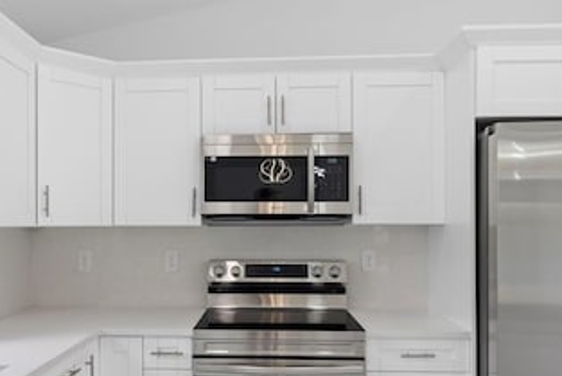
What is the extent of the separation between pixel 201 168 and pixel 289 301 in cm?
89

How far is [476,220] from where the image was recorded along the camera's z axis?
8.72 ft

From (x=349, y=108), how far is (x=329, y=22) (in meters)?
0.67

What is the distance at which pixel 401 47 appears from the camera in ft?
11.3

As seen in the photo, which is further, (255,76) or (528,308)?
(255,76)

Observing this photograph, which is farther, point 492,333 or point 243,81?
point 243,81

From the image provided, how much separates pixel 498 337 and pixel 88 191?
6.47ft

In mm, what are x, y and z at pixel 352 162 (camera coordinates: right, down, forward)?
(342, -115, 2989)

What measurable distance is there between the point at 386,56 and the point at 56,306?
224 centimetres

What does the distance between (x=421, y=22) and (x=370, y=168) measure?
3.18 ft

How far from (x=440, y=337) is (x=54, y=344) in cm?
163

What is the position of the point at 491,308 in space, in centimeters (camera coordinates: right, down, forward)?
(84, 49, 246)

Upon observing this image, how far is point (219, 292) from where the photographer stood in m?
3.27

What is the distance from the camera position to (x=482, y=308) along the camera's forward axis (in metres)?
2.59

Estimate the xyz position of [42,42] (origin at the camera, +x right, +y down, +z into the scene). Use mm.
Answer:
(-1340, -809, 3326)

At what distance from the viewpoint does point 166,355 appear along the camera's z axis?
2647 millimetres

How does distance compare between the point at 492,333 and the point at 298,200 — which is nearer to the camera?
the point at 492,333

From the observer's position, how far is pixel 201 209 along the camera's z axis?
298 centimetres

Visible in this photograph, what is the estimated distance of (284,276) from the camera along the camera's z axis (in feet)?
10.8

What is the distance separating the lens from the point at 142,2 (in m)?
3.20

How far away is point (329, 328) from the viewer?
2672mm
